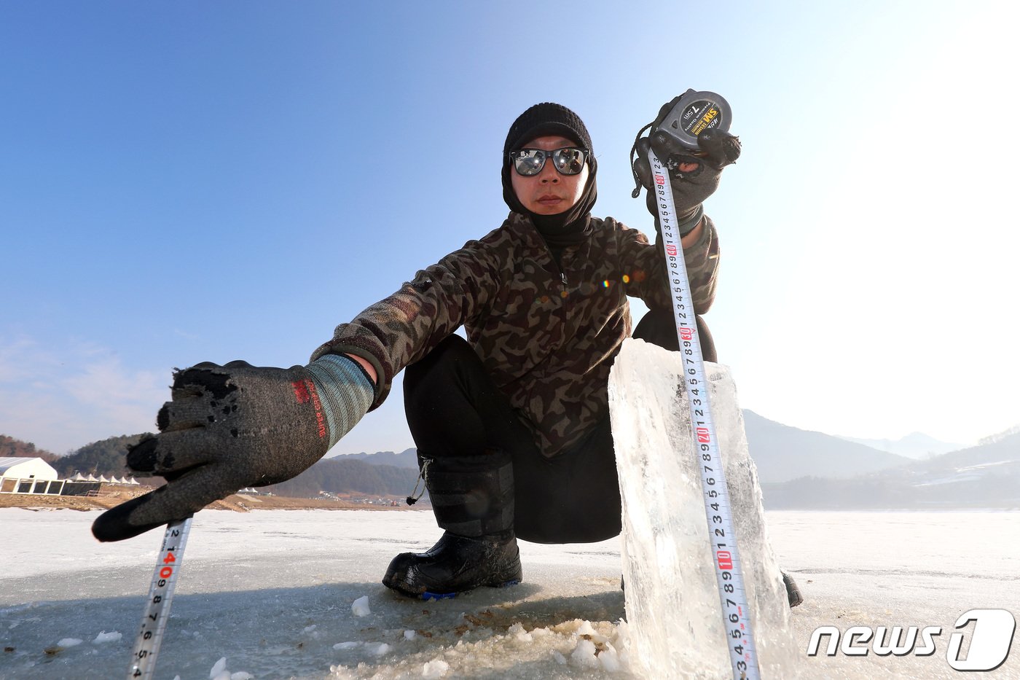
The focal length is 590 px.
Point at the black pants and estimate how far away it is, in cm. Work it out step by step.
Position in the image: (492, 422)
Opposite edges: (404, 388), (618, 483)
Apparent span = √((618 - 404)² + (483 - 388)²) = 234 px
True span ≈ 38.4 cm
Depth = focal length · true span / apparent span = 590 · 38.4 / 234 = 96.8 cm
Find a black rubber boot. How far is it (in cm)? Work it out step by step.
Position in the image: (466, 530)
Opposite edges: (436, 598), (495, 452)
Apparent span = √((495 - 436)² + (598 - 452)²) = 157 px
True span ≈ 24.1 cm
Depth = focal length · true span / apparent span = 590 · 24.1 / 157 = 90.6 cm
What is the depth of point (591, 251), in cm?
99.3
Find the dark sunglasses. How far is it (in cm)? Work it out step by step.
Position in the image: (540, 157)
Opposite edges: (510, 159), (586, 157)
Apparent span = √((586 - 510)² + (159 - 157)²) = 76 px
True span ≈ 12.8 cm
Depth = focal length · true span / apparent span = 590 · 12.8 / 76 = 99.4 cm
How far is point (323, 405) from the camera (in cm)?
56.3
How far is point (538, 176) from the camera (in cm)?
98.6
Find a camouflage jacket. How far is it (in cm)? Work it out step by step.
Position in the image: (530, 316)
Opposite edges: (312, 356), (713, 286)
Apparent span = √((713 - 312)² + (356 - 286)²) = 407 px
True span ≈ 66.2 cm
Depth = focal length · true span / apparent span = 590 · 66.2 / 407 = 96.0 cm
